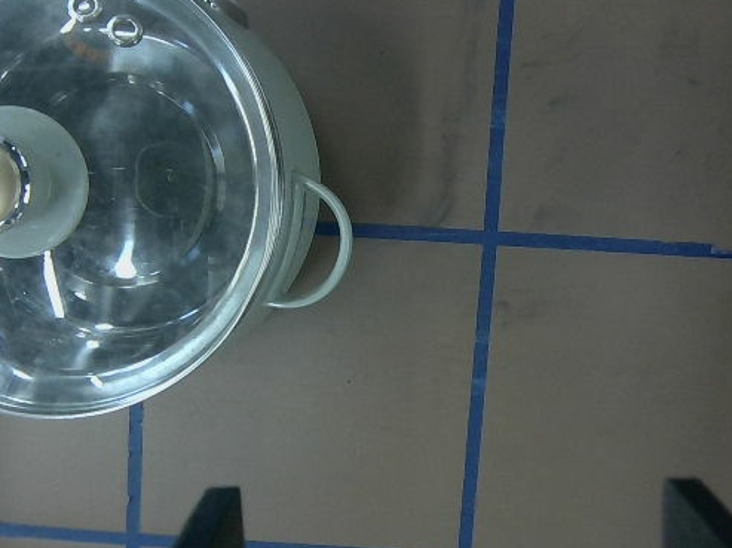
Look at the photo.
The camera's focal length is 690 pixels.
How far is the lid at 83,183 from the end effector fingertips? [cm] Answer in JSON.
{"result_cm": 23.5}
